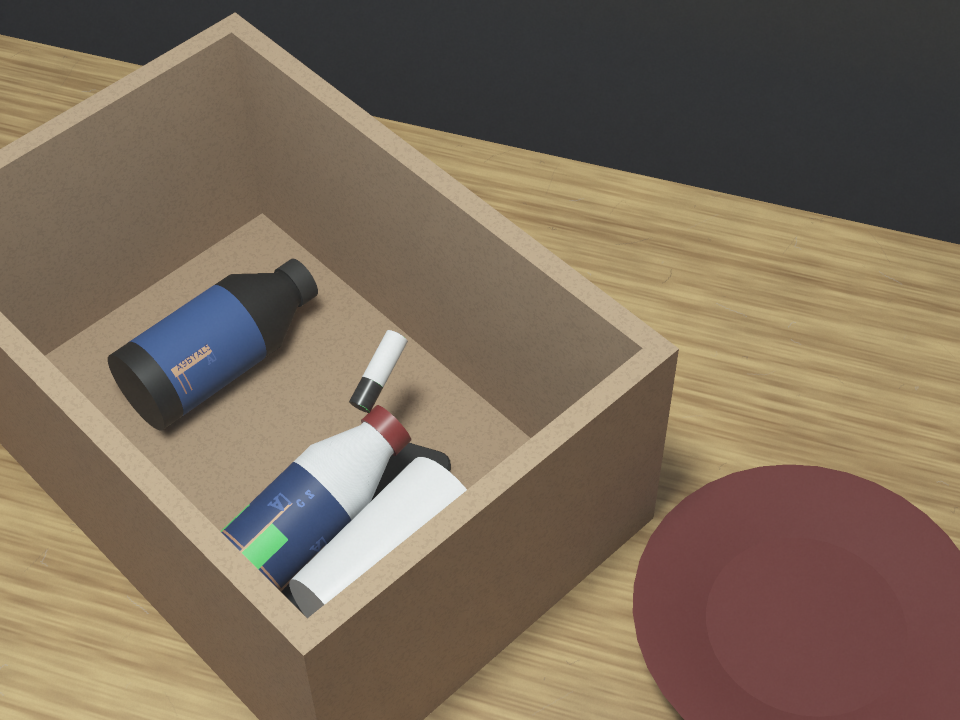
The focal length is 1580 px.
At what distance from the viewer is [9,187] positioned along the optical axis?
0.939m

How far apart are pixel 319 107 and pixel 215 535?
1.017ft

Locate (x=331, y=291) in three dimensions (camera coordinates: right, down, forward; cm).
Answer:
(-10.2, -4.7, 108.4)

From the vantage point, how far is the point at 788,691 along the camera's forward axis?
899 millimetres

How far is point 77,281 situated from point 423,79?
1.390ft

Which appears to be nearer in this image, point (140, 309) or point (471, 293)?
point (471, 293)

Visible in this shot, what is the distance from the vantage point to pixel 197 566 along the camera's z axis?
31.10 inches

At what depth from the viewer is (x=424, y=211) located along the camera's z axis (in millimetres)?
939

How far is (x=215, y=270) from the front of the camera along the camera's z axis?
109.7 centimetres

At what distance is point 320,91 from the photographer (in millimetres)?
963

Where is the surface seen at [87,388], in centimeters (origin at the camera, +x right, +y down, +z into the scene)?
(-25.8, 1.9, 103.5)

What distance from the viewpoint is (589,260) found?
110.4 cm

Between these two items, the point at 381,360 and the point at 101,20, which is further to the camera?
the point at 101,20

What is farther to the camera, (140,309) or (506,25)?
(506,25)

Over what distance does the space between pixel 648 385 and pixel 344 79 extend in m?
0.629

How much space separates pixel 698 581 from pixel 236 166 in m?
0.421

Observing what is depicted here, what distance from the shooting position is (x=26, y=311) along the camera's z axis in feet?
3.325

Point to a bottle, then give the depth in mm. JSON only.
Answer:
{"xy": [209, 341], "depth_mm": 991}

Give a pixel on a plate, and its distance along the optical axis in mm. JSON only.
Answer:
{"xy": [800, 601], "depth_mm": 934}
